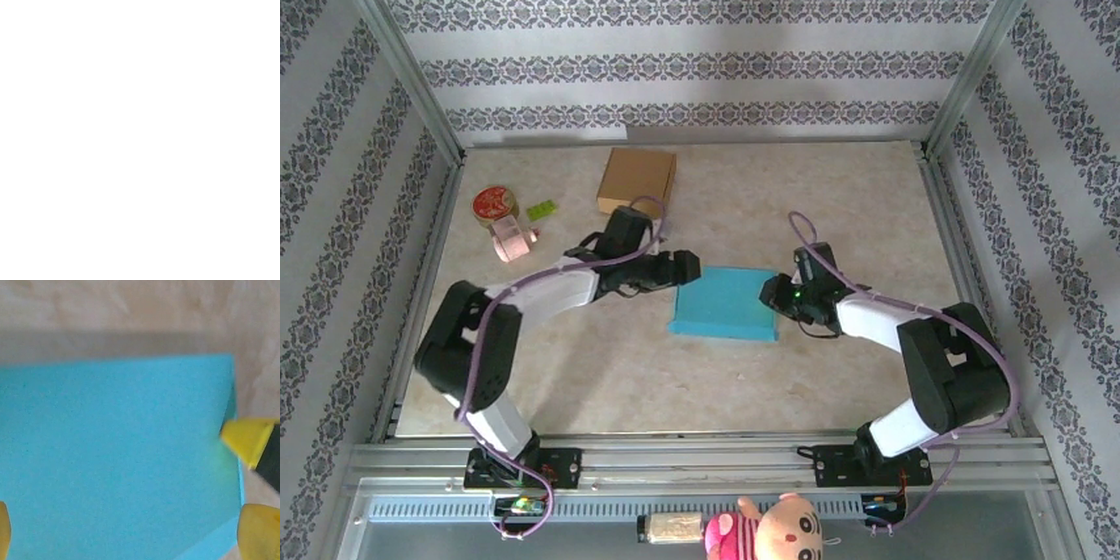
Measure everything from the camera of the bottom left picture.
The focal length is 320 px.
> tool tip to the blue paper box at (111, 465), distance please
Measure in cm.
8.5
